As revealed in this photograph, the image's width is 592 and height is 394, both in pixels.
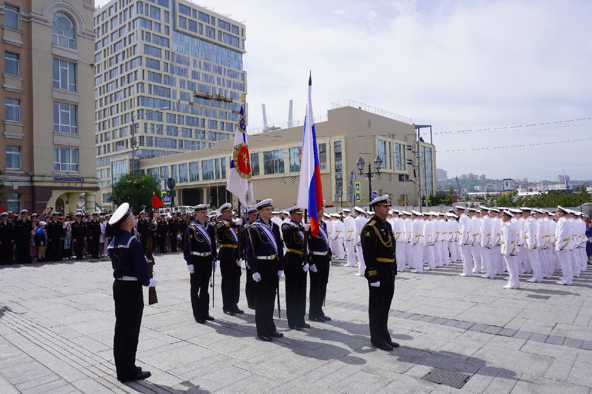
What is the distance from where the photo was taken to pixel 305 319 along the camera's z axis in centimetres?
766

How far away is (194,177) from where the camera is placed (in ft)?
231

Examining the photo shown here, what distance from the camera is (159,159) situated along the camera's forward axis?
75188 mm

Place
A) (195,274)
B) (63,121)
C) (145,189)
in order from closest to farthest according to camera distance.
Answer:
1. (195,274)
2. (63,121)
3. (145,189)

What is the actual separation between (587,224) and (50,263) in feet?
69.7

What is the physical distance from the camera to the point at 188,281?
1209 centimetres

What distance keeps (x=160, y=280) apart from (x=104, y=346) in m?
6.11

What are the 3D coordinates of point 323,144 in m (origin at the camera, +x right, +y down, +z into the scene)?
(3.70, -6.98, 55.06)

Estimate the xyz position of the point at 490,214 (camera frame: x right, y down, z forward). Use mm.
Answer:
(5662, 513, 12133)

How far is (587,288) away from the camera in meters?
10.4

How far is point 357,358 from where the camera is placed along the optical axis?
18.5ft

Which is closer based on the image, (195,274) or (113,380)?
(113,380)

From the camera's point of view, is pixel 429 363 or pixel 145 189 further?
pixel 145 189

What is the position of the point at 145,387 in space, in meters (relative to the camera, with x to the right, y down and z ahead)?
(-1.75, 2.22, 4.86)

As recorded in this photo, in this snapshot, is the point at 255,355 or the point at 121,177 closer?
the point at 255,355

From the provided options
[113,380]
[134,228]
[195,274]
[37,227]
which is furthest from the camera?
[37,227]

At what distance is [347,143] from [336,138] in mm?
1621

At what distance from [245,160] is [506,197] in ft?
124

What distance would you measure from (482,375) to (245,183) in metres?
5.55

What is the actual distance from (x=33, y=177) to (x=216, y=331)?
26146mm

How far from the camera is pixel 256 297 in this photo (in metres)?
6.62

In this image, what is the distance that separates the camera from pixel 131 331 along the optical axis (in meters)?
5.11

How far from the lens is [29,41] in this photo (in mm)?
27625
